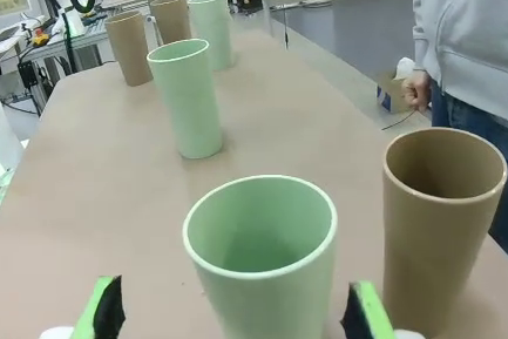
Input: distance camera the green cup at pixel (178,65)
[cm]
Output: 53.6 cm
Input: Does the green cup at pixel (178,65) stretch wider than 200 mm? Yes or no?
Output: no
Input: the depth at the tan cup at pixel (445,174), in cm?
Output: 28.3 cm
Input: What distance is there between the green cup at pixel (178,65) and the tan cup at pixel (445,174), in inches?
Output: 14.2 in
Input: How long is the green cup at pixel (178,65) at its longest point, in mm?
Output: 175 mm
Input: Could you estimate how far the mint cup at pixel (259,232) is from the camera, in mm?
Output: 287 mm
